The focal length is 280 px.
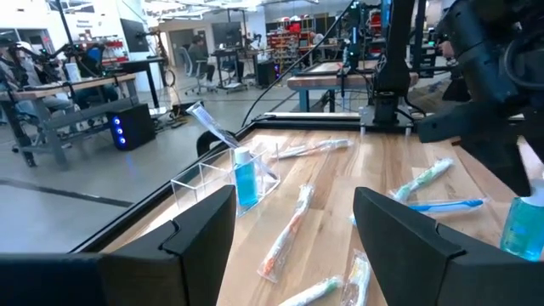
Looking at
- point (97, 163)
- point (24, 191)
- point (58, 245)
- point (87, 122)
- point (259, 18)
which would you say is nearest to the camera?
point (58, 245)

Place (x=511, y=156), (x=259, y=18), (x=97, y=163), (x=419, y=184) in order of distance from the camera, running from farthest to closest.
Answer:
1. (x=259, y=18)
2. (x=97, y=163)
3. (x=419, y=184)
4. (x=511, y=156)

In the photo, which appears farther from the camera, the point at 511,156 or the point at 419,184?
the point at 419,184

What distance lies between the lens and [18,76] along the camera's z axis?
2.748 m

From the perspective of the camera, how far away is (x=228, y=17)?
15.446ft

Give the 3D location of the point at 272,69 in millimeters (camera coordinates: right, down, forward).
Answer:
(-28, -1566, 4989)

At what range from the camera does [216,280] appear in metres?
0.080

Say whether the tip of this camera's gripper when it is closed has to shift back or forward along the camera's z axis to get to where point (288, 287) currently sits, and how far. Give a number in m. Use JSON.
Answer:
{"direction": "forward", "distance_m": 0.183}

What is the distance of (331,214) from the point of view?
0.408 m

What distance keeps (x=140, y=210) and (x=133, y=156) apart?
3.058 m

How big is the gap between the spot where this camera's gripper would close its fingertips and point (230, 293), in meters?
0.231

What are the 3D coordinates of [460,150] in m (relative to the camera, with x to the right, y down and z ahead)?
(0.391, -0.012, 0.573)

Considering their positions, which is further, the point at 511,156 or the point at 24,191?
the point at 24,191

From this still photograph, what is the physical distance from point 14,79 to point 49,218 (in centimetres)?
163.4

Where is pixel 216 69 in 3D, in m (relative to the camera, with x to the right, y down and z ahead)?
(-1.041, -1.562, 4.969)

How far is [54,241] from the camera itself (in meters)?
1.818

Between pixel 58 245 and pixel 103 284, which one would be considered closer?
pixel 103 284

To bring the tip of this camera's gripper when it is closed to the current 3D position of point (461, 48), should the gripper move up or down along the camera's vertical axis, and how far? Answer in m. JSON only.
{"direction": "up", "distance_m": 0.132}

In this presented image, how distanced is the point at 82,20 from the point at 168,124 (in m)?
1.643

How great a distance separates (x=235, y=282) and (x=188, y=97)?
16.192ft

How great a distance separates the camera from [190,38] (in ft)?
15.255

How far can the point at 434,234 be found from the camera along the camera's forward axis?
6.8 cm

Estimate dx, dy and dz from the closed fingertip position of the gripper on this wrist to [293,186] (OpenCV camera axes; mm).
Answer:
(25, 36, 385)

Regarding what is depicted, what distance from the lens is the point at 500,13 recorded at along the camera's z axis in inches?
9.60

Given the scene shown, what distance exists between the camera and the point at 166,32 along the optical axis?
4438mm

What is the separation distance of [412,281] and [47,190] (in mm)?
3312

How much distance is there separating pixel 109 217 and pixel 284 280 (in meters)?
2.166
